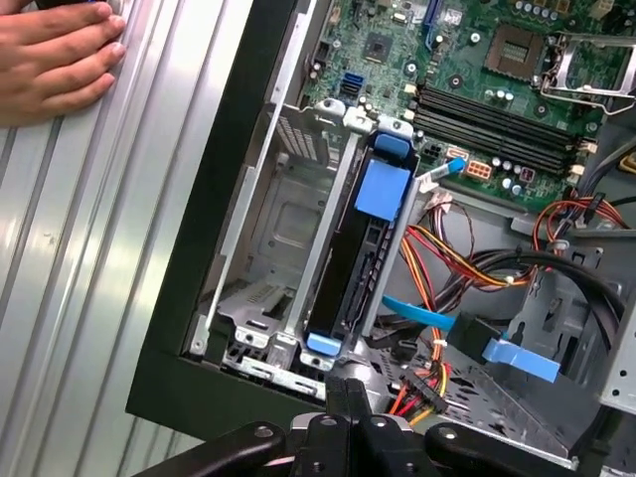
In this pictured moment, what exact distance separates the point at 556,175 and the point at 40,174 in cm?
46.1

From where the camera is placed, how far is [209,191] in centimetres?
18.2

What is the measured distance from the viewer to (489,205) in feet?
1.11

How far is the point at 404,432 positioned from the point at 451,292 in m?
0.20

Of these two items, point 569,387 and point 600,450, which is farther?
point 569,387

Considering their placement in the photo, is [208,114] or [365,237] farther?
[208,114]

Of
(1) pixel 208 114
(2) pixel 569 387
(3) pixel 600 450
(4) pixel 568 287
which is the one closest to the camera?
(3) pixel 600 450

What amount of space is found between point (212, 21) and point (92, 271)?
256 mm

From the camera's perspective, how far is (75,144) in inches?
14.27

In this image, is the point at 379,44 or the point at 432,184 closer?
the point at 432,184

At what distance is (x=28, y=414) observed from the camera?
371 millimetres

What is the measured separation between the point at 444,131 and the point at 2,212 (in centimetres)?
41.0

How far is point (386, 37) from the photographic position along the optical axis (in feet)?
1.07

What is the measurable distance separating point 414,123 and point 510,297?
0.17m

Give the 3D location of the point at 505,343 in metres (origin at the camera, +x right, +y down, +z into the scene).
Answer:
(0.068, 0.036, 0.143)

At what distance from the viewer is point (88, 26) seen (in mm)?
332

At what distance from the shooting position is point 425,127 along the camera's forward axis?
324 mm

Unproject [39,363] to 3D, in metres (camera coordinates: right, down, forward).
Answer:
(-0.265, 0.114, 0.370)

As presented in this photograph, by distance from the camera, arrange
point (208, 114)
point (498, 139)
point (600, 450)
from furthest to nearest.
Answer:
1. point (208, 114)
2. point (498, 139)
3. point (600, 450)

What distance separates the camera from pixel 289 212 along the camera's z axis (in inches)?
13.82

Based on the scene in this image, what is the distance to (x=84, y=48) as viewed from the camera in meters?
0.33

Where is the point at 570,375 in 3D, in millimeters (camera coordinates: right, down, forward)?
(210, 109, 323)
